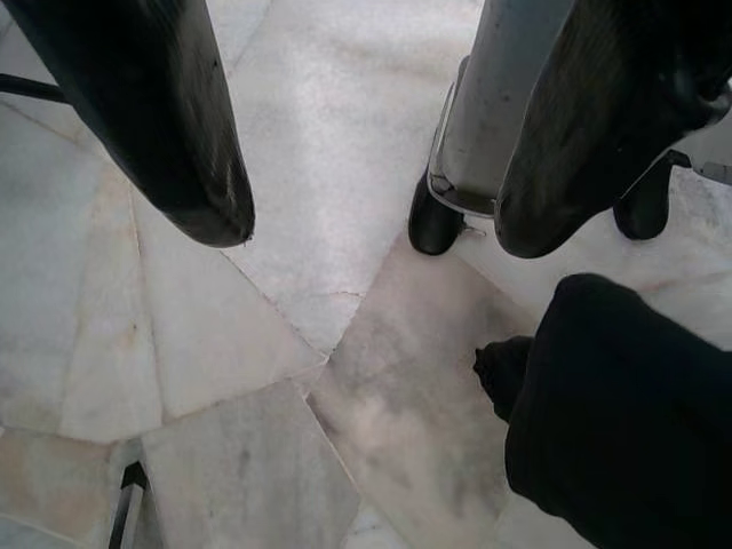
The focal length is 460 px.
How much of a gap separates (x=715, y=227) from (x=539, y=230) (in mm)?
665

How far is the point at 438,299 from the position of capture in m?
0.613

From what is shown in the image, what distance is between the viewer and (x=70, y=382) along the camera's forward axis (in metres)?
0.641

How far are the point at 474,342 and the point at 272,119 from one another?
1.349 ft

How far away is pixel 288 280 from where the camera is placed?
62.4 centimetres

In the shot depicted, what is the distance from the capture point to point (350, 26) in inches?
24.63

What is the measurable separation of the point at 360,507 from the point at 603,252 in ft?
1.550

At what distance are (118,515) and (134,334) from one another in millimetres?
229

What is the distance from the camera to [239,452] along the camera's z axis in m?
0.625

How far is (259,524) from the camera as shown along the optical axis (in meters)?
0.623

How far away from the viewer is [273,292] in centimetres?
62.5

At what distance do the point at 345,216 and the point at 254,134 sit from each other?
173 millimetres

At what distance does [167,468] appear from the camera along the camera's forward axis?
63.0 centimetres

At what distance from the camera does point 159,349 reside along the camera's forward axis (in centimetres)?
63.4

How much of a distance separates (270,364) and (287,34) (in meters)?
0.458

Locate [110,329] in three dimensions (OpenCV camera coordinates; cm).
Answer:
(-36.0, 6.6, 63.9)

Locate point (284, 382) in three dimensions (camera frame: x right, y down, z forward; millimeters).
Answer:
(-111, 136, 623)

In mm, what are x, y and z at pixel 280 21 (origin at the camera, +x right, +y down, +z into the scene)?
(-119, -366, 633)
